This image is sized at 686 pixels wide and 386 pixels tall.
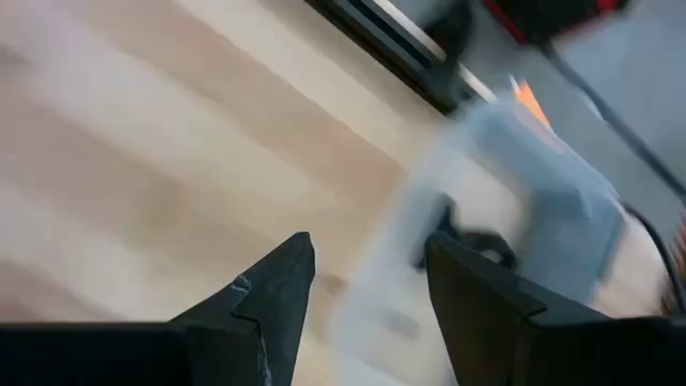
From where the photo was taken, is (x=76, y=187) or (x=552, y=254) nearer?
(x=76, y=187)

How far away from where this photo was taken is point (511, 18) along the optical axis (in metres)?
1.229

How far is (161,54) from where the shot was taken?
7.81 inches

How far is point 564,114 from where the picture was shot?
142.7cm

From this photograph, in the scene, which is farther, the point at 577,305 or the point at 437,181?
the point at 437,181

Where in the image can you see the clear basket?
[516,204]

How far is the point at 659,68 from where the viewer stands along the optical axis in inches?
65.15

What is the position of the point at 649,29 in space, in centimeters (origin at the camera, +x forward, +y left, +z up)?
(164.2, -146.8, 77.0)

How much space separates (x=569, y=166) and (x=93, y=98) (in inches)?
10.93

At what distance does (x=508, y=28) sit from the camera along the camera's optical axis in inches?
50.35

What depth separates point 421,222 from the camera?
0.245 metres

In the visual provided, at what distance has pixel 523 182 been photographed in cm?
24.7

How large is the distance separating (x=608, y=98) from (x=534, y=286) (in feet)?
6.223

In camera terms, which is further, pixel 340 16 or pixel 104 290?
pixel 340 16

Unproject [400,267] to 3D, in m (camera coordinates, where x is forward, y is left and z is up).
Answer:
(0.237, -0.040, -0.052)

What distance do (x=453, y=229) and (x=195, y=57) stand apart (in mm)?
205

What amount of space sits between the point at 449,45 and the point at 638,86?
191.2 cm

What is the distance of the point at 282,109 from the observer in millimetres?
220
